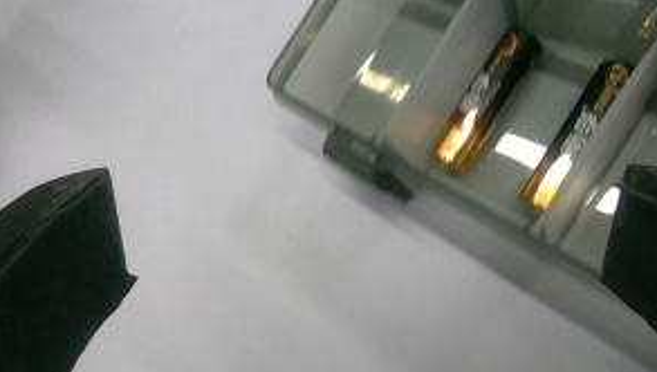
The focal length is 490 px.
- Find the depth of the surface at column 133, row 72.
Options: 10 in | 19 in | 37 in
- 10 in
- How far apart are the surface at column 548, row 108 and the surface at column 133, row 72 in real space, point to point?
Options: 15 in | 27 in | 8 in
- 8 in
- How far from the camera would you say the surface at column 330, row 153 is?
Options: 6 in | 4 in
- 6 in
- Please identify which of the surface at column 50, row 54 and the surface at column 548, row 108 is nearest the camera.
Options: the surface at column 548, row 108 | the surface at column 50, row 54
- the surface at column 548, row 108
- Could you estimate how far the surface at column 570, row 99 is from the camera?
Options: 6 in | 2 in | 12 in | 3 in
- 6 in
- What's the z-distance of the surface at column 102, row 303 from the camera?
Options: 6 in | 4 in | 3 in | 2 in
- 3 in
